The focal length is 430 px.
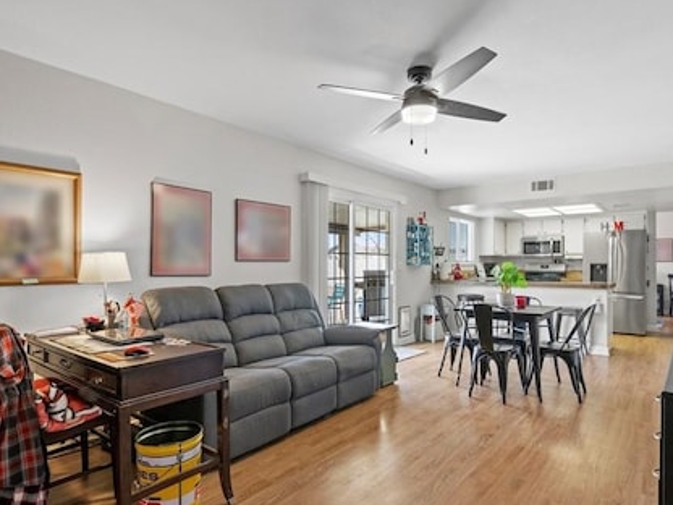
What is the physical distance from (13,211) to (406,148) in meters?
3.66

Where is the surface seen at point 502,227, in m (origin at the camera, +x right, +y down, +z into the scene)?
(3.89, -0.58, 10.00)

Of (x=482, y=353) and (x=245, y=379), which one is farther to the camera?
(x=482, y=353)

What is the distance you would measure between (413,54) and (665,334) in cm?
754

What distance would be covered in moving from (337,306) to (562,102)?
10.7 ft

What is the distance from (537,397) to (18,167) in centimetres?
447

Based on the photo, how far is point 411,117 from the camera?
9.66 ft

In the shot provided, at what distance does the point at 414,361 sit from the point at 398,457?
2764 mm

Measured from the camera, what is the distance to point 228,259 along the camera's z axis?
4131 millimetres

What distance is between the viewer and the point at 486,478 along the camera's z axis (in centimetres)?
250

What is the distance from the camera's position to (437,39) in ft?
8.36

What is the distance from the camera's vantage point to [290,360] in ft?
11.5

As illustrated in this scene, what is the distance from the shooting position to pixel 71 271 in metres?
3.08

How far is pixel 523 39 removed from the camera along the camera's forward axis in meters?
2.55

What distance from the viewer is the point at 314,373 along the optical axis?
3339mm

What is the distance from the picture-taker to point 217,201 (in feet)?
13.3

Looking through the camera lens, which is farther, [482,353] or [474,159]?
[474,159]

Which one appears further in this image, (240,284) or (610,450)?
(240,284)

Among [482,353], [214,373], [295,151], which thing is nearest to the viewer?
[214,373]

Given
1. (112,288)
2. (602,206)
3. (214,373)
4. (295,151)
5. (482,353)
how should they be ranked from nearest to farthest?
(214,373)
(112,288)
(482,353)
(295,151)
(602,206)

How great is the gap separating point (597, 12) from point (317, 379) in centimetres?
293

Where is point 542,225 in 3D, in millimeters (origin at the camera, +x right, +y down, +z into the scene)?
(4699, -599, 9691)

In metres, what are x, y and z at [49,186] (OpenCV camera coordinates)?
(-1.92, -0.44, 2.98)
